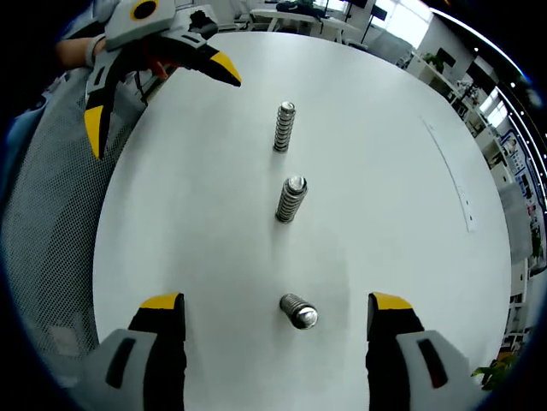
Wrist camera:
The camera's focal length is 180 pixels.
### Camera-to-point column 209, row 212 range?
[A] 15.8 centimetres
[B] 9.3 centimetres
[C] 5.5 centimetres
[A]

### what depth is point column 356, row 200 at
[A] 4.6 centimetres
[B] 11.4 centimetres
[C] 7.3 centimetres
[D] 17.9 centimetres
[D]

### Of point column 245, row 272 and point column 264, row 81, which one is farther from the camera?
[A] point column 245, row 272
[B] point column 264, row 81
[B]

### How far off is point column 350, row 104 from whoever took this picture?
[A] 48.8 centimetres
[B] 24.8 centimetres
[B]

